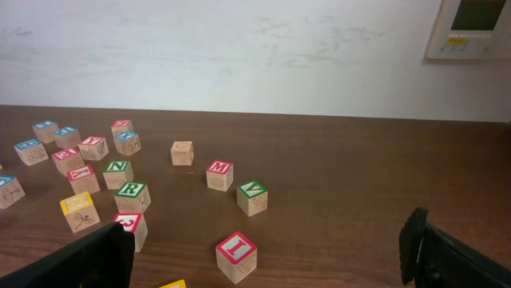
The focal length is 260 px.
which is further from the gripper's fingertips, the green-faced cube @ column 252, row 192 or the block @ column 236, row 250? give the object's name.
the green-faced cube
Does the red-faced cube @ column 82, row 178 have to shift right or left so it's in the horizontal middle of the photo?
right
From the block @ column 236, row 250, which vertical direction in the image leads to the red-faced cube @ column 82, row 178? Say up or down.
up
